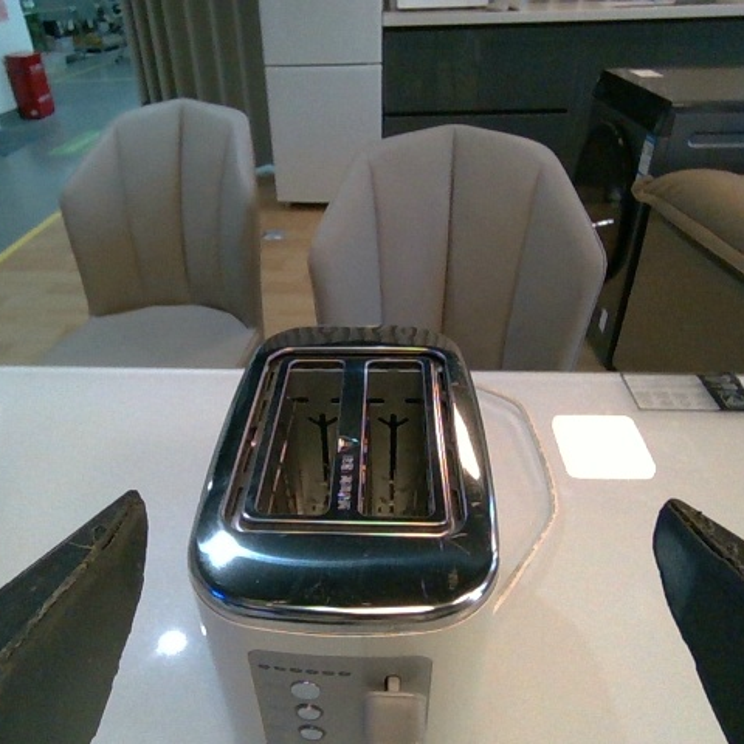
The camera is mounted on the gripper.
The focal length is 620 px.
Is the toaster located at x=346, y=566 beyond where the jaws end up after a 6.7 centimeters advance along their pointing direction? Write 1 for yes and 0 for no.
1
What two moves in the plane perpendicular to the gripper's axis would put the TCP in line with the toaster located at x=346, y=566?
left 1.0 centimeters, down 14.4 centimeters
